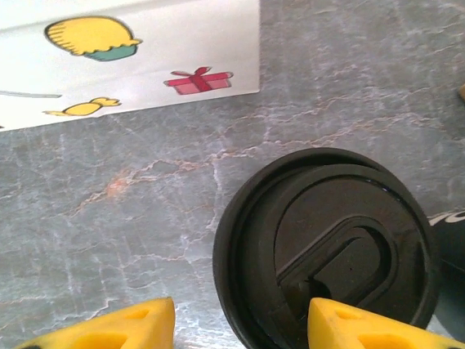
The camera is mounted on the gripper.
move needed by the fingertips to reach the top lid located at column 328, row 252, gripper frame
right 30 millimetres, then up 6 millimetres, then forward 22 millimetres

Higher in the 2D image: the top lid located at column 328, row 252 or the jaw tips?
the top lid located at column 328, row 252

